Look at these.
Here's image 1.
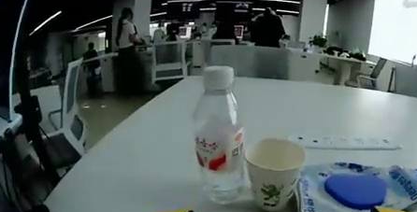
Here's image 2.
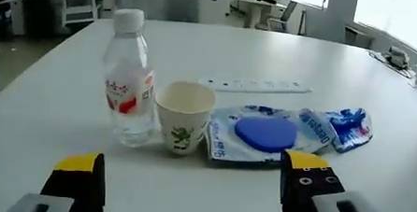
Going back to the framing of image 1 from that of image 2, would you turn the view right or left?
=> left
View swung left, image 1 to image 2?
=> no
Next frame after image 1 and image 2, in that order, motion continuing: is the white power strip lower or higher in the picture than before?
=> higher
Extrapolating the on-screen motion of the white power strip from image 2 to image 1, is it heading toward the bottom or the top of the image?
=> the bottom
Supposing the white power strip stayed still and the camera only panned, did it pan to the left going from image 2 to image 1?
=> yes
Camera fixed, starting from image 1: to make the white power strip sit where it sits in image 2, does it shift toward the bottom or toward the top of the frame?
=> toward the top
